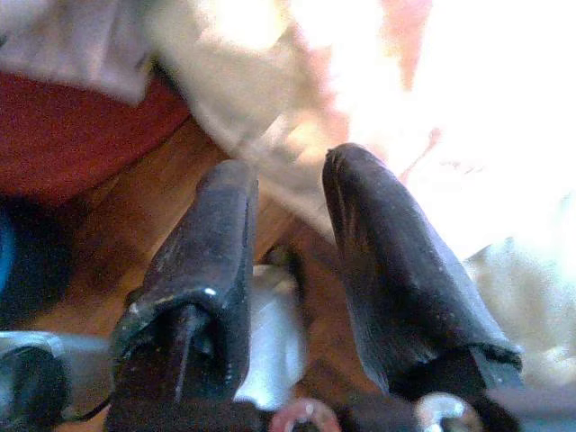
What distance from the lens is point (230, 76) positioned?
23.9 centimetres

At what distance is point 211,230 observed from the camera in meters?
0.064

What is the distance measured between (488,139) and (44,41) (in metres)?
0.278

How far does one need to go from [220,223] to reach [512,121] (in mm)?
193

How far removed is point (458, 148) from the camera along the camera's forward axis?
0.647ft

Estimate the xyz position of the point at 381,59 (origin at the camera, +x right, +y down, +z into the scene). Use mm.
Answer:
(54, -86, 199)

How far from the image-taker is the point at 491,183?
7.77 inches

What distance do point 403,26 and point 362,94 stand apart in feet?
0.132

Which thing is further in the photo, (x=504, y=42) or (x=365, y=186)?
(x=504, y=42)

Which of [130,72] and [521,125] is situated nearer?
[521,125]

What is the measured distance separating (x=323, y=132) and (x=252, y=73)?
60mm

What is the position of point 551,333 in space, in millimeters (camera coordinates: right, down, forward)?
(175, 78, 231)

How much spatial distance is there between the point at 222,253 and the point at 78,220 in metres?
0.878

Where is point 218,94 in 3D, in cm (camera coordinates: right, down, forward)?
(-4.6, -8.4, 25.2)

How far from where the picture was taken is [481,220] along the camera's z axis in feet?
0.661

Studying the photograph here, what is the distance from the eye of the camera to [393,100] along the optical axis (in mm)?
201

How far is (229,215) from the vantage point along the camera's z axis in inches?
2.64

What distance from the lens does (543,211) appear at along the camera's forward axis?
198mm

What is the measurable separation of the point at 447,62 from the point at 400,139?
45 mm

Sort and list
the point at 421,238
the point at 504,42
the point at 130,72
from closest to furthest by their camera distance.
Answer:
the point at 421,238
the point at 504,42
the point at 130,72

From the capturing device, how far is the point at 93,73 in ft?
0.902

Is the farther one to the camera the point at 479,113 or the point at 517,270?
the point at 517,270

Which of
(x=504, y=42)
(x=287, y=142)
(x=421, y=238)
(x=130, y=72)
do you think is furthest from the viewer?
(x=130, y=72)
